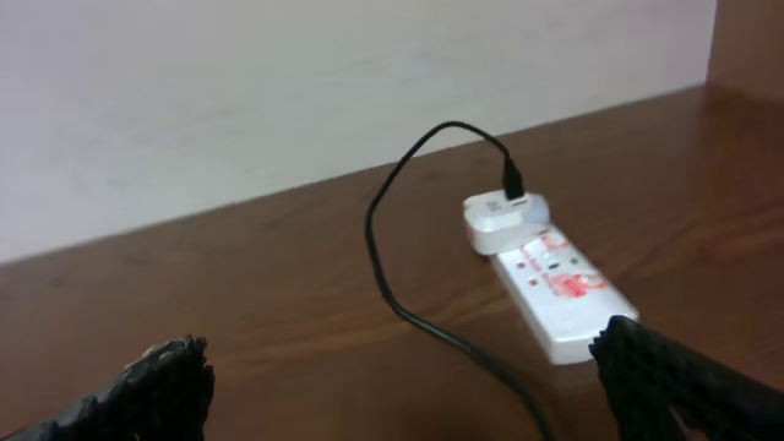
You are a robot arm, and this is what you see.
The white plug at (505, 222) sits 33.2 cm from the camera.
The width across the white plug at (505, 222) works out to 7.0 cm.
